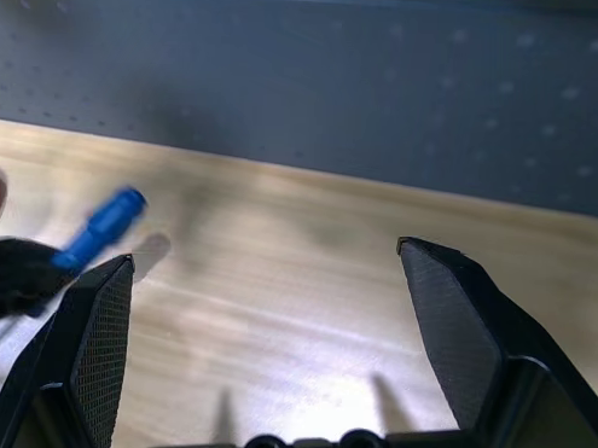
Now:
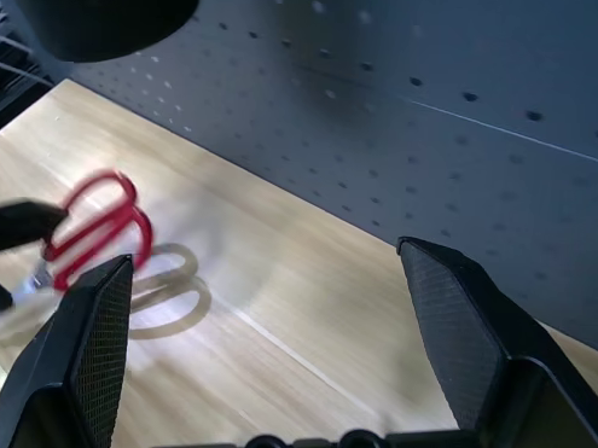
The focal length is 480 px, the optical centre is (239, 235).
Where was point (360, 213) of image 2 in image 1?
[116, 123]
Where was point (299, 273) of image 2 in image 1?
[78, 196]
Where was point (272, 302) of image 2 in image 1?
[60, 230]
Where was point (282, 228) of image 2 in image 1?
[53, 162]
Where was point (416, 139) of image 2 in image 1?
[112, 26]
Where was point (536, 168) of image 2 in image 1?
[204, 19]
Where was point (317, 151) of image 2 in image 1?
[48, 72]
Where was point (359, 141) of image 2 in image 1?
[74, 47]
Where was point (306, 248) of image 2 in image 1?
[80, 172]
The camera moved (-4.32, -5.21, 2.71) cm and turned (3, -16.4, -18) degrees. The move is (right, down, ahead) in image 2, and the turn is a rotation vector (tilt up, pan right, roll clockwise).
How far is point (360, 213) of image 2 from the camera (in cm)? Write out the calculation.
Same point in image 1: (116, 123)
Lens distortion: small
Without the rotation = (116, 123) rotated by (-3, 16.4, 18) degrees = (290, 141)
Disparity in y = 141 − 213 = -72 px
Pixels from centre = 141 − 235 = -94 px
Depth = (focal length × move down − pixels from centre × move ahead) ÷ disparity = (480 × (-5.21) − (-94) × 2.71) ÷ (-72) = (-2500.8 − (-254.74)) ÷ (-72) = -2246.06 ÷ (-72) = 31.2 cm
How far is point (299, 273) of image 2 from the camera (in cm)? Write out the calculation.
Same point in image 1: (78, 196)
Lens distortion: small
Without the rotation = (78, 196) rotated by (-3, 16.4, 18) degrees = (234, 198)
Disparity in y = 198 − 273 = -75 px
Pixels from centre = 198 − 235 = -37 px
Depth = (focal length × move down − pixels from centre × move ahead) ÷ disparity = (480 × (-5.21) − (-37) × 2.71) ÷ (-75) = (-2500.8 − (-100.27)) ÷ (-75) = -2400.53 ÷ (-75) = 32.0 cm
